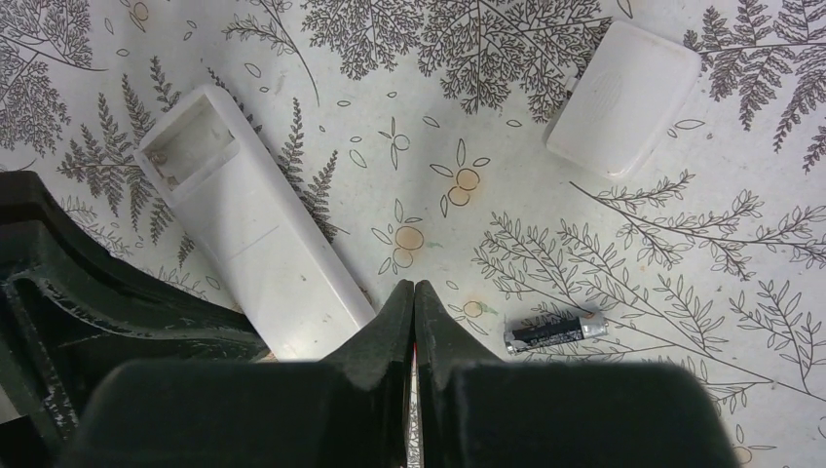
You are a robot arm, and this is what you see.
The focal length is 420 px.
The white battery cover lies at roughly 149 millimeters from the camera.
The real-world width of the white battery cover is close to 36 millimeters.
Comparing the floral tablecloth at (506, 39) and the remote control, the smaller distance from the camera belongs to the floral tablecloth.
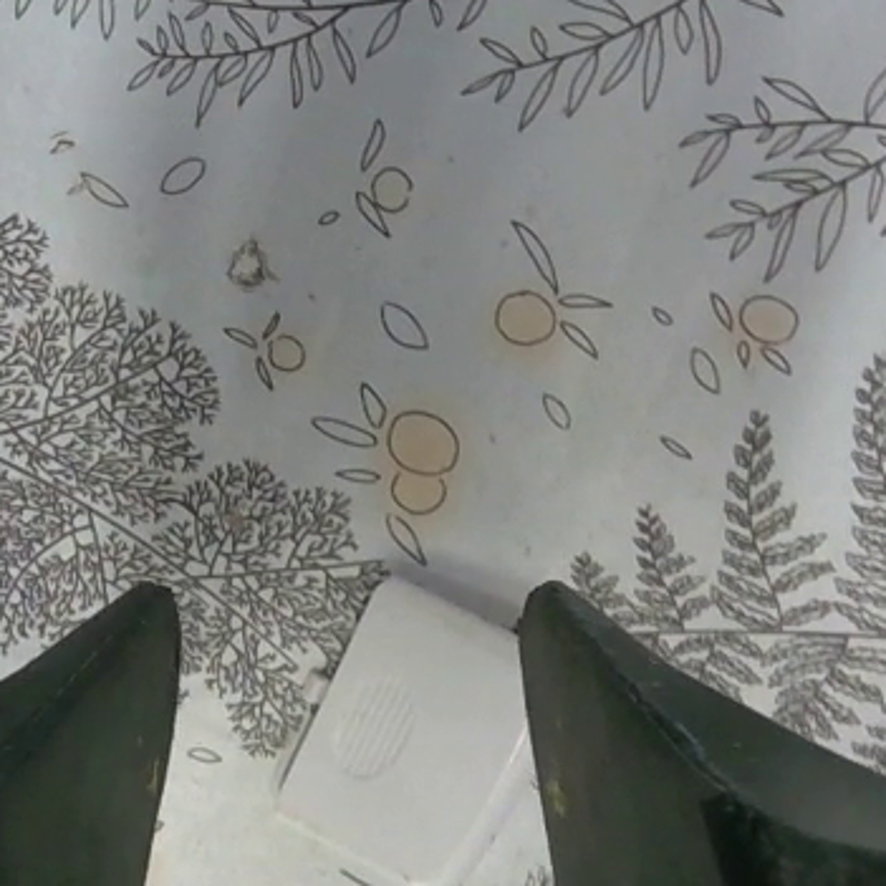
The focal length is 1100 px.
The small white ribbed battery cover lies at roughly 173 millimeters from the camera.
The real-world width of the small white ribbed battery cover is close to 36 millimeters.
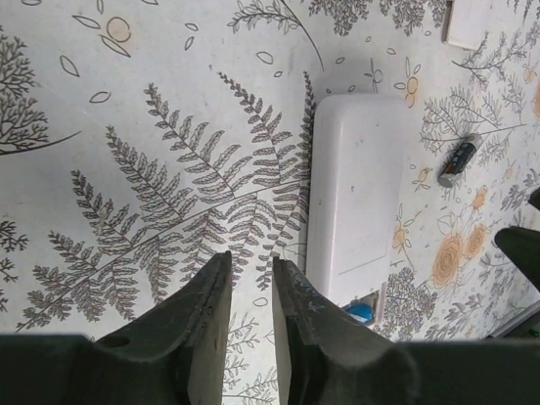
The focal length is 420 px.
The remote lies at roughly 194 millimeters from the camera.
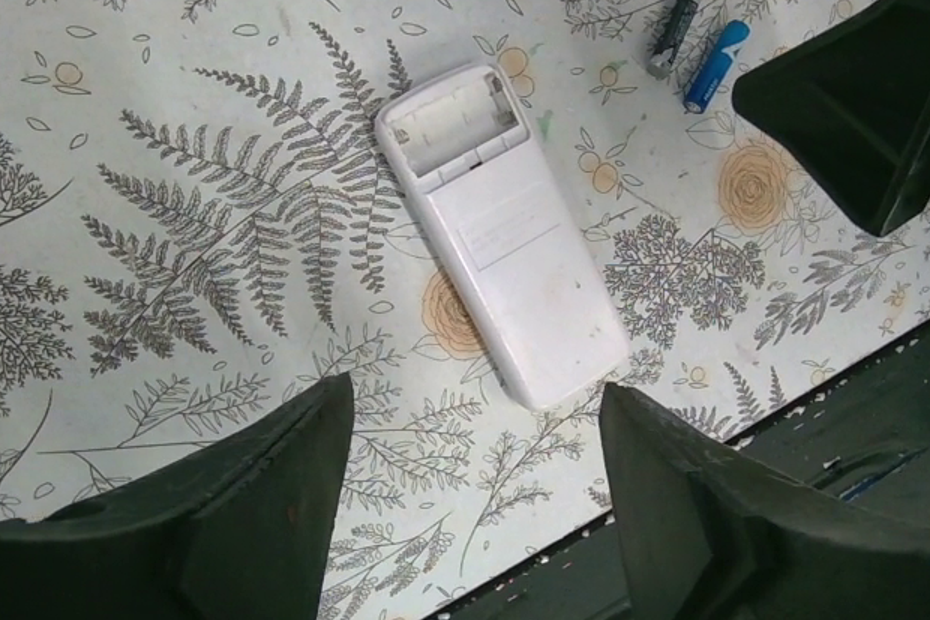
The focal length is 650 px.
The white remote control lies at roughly 243 millimeters from the camera.
